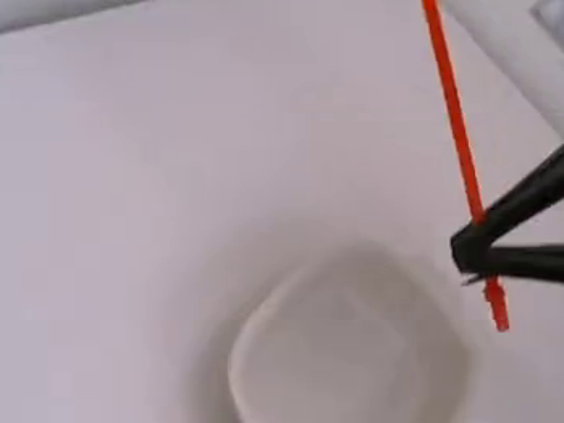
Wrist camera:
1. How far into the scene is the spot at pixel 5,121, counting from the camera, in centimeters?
40 cm
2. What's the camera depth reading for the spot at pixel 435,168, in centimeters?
63 cm
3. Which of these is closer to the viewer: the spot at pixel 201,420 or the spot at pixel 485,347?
The spot at pixel 201,420
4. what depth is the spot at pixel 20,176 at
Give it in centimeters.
39 cm
